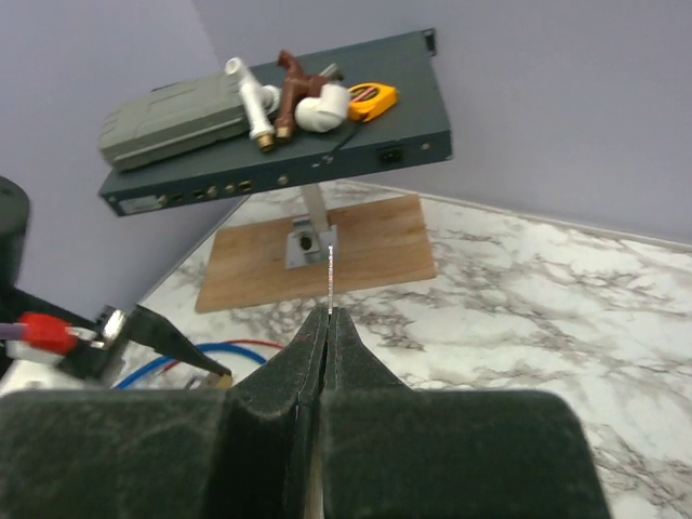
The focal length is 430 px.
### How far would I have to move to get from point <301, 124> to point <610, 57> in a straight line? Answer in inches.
16.6

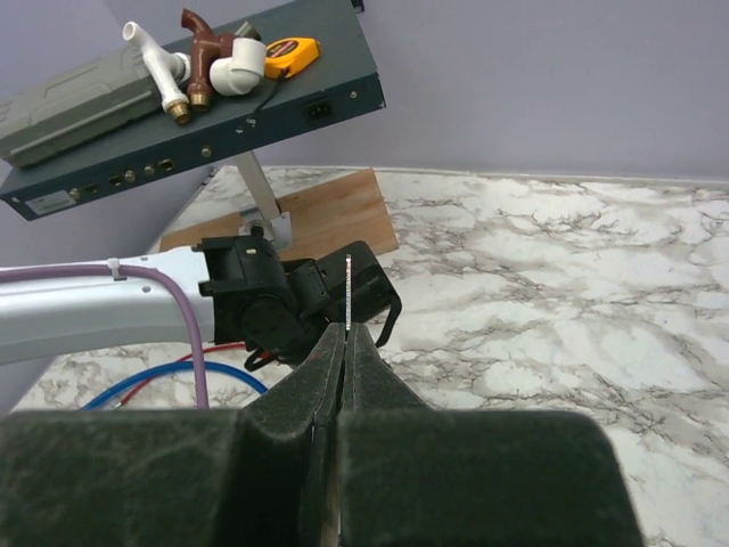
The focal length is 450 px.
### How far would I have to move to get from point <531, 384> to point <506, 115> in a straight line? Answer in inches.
16.8

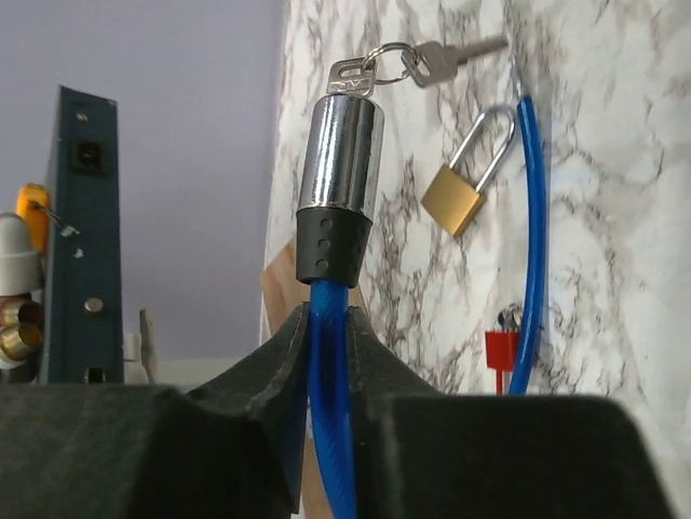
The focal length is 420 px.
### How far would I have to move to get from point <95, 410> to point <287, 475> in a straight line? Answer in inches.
2.3

